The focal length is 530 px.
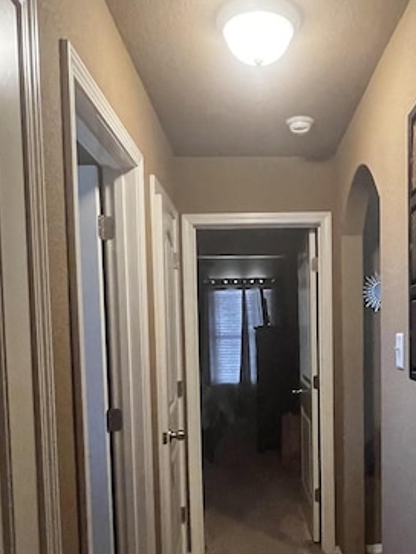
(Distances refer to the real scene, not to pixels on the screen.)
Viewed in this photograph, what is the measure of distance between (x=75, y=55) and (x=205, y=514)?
3335mm

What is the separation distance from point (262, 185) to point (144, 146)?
1.05 metres

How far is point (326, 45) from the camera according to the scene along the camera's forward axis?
1985 mm

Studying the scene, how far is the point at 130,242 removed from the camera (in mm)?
2072

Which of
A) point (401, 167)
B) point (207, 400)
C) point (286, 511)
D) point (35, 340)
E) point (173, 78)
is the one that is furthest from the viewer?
point (207, 400)

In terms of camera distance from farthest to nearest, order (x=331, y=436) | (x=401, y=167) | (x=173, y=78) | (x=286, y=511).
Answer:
(x=286, y=511) > (x=331, y=436) > (x=173, y=78) > (x=401, y=167)

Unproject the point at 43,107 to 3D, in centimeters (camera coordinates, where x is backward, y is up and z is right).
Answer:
(-121, 33, -33)

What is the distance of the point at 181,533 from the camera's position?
2780 millimetres

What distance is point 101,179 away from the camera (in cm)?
211

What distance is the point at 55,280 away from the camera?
1.21 metres

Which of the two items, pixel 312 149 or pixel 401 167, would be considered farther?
pixel 312 149

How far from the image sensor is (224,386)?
6.10 m

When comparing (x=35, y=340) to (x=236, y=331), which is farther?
(x=236, y=331)

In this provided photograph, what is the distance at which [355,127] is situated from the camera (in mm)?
2545

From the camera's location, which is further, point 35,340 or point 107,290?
point 107,290

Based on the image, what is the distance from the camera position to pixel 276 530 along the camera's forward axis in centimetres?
338

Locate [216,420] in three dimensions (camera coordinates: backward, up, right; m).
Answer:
(-5.83, -1.66, 0.11)

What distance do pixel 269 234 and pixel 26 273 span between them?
4.74 metres

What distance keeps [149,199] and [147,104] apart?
39 cm

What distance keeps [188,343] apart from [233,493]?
1843 millimetres

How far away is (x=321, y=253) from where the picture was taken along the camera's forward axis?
3.01 meters

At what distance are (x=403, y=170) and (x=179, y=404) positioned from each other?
1.77 metres

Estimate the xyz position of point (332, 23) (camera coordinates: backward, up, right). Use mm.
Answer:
(-1857, 804, 423)
